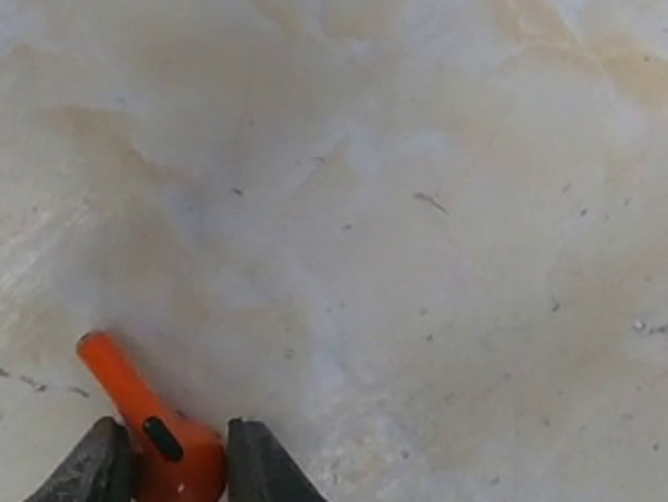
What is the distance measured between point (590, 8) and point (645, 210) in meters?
0.033

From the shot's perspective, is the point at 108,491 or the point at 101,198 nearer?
the point at 108,491

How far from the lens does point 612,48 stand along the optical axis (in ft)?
0.512

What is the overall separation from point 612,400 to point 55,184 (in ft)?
0.321

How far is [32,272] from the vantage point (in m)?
0.142

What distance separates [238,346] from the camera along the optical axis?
14.9 centimetres

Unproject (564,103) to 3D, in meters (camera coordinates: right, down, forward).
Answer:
(0.036, -0.023, 0.155)

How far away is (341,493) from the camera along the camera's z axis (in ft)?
0.506

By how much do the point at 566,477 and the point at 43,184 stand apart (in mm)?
99

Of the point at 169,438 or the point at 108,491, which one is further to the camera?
the point at 169,438

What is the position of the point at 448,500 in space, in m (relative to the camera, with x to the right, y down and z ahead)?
(0.019, 0.042, 0.158)

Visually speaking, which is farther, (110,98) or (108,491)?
(110,98)

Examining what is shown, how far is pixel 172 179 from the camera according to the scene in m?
0.145

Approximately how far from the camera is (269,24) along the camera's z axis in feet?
0.478

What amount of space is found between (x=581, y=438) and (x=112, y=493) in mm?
84

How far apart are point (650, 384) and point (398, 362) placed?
43 millimetres

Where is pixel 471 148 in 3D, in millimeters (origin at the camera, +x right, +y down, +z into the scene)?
(21, -16, 153)

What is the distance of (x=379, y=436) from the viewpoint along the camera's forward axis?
154 millimetres

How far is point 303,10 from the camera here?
0.481ft

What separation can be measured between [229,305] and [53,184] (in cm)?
3.4

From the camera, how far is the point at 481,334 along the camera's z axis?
0.156 meters
